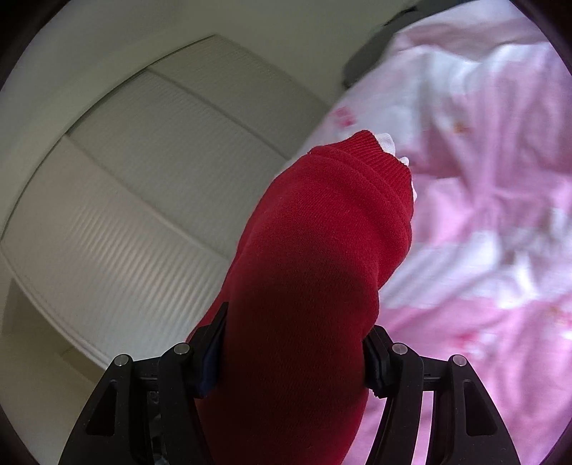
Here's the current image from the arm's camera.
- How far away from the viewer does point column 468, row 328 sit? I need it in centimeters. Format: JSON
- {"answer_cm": 19.3}
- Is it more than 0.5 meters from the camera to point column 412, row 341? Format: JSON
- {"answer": false}
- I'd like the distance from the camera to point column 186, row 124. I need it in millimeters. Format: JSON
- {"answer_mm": 1214}
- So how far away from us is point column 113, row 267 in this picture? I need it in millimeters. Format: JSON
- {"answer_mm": 904}
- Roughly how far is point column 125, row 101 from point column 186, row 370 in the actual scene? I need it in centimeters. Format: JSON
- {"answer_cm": 179.8}
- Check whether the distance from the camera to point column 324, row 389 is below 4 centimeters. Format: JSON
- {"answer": false}
